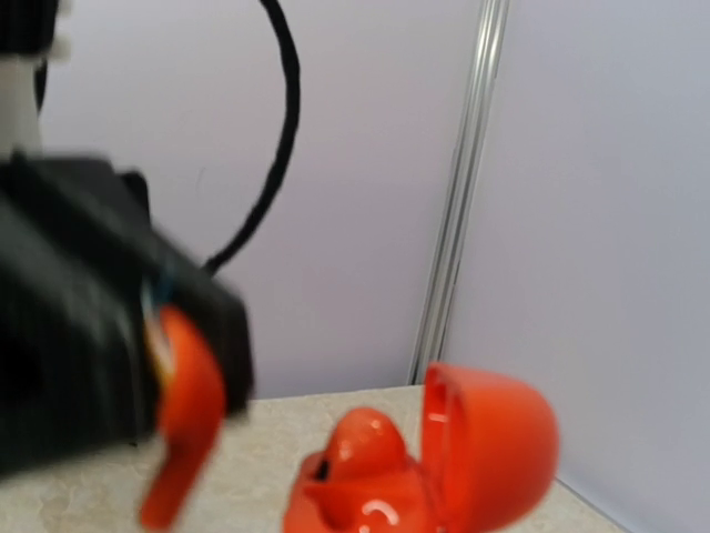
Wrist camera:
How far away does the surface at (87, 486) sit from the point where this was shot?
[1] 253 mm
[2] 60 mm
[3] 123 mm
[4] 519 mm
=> 4
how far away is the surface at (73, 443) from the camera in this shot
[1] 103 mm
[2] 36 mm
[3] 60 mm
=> 3
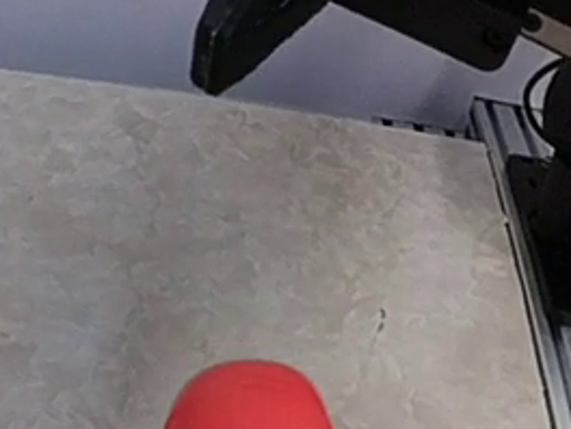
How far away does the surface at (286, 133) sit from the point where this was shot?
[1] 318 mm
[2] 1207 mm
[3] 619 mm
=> 3
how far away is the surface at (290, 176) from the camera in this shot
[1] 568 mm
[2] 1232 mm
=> 1
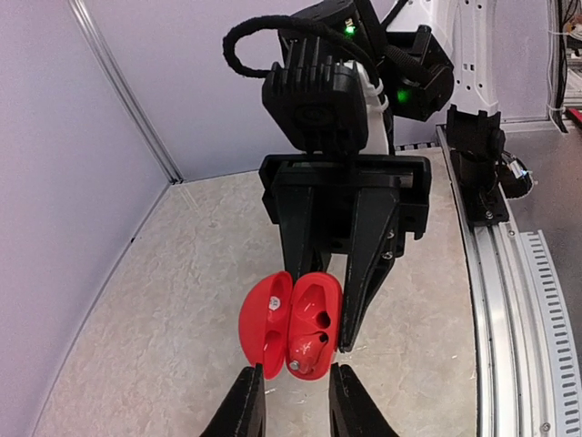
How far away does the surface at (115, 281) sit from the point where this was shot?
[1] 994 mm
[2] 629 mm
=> 2
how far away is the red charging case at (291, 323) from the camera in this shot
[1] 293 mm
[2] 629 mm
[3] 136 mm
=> 3
